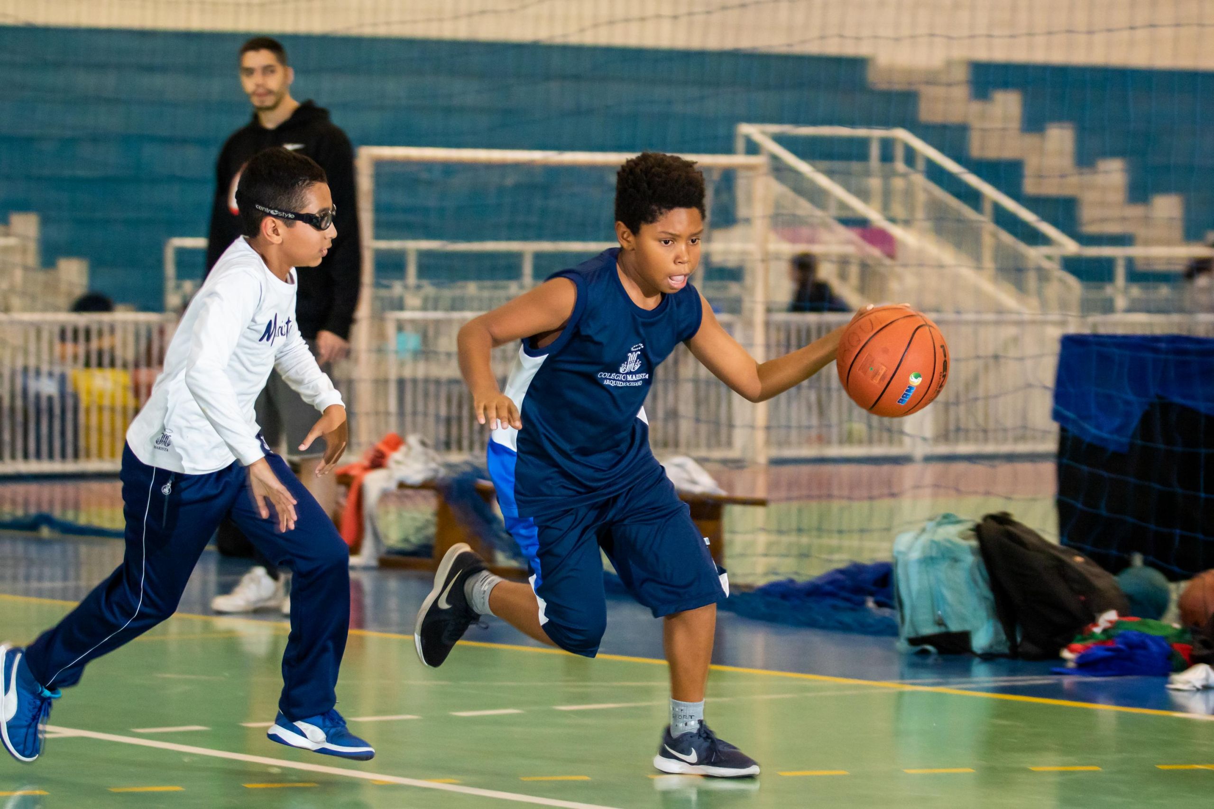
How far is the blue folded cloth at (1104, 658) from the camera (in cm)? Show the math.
Edges: (1052, 668), (1171, 667)
True span: about 39.9 cm
Apparent span = sqrt((1171 - 1052)^2 + (668 - 667)^2) = 119 px
Focal length: about 3000 px
Depth = focal length * true span / apparent span = 3000 * 39.9 / 119 = 1005.9 cm
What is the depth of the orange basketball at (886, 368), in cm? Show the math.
Edges: (836, 360), (949, 360)
True span: about 28.5 cm
Apparent span = 949 - 836 = 113 px
Depth = focal length * true span / apparent span = 3000 * 28.5 / 113 = 756.6 cm
